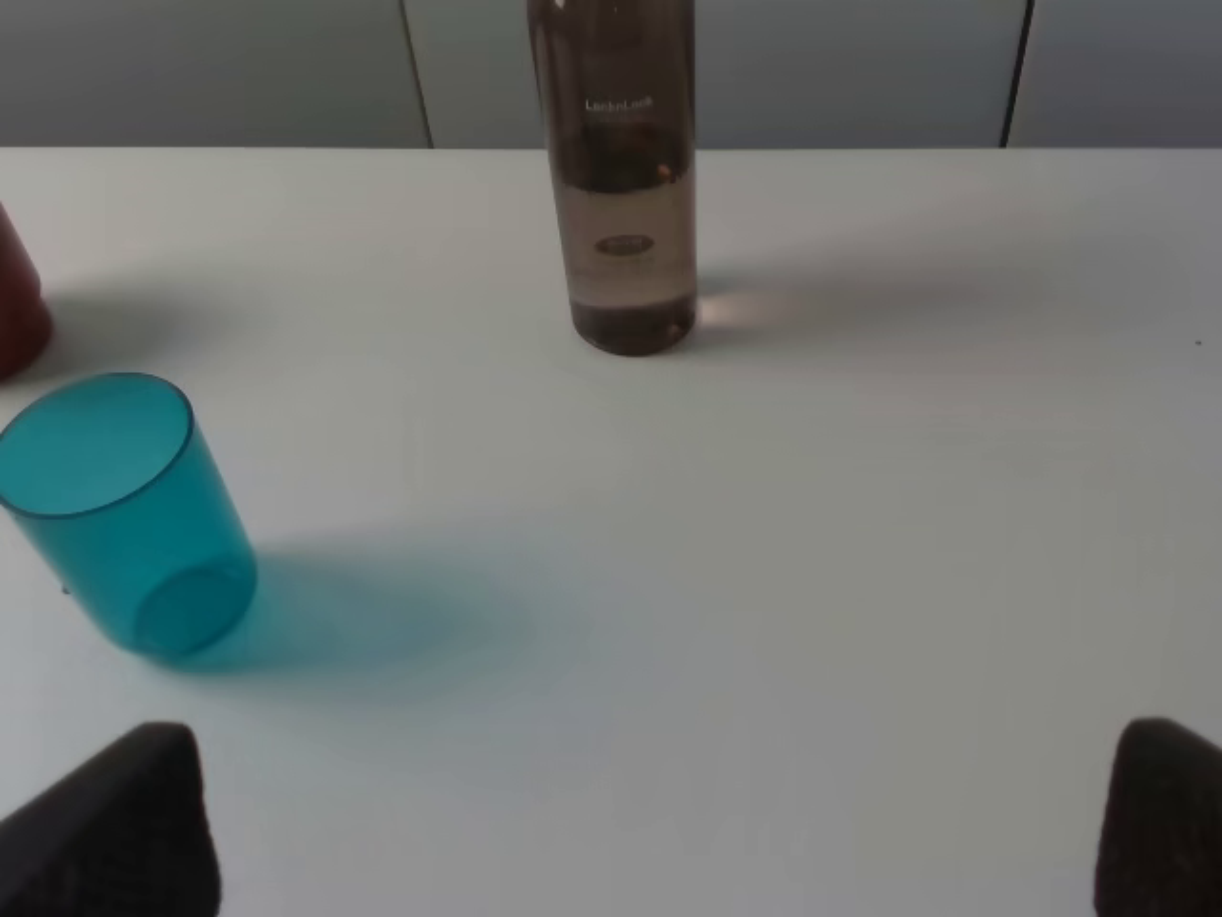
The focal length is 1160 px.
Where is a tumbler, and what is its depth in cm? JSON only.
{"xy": [125, 505], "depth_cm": 38.0}
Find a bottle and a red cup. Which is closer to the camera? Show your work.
Bottle: pixel (621, 213), depth ≈ 50.5 cm
Red cup: pixel (16, 295), depth ≈ 56.0 cm
Comparison: 50.5 < 56.0
Closer to the camera: bottle
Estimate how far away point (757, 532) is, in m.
0.48
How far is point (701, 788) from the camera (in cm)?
40.6
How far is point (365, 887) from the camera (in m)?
0.39
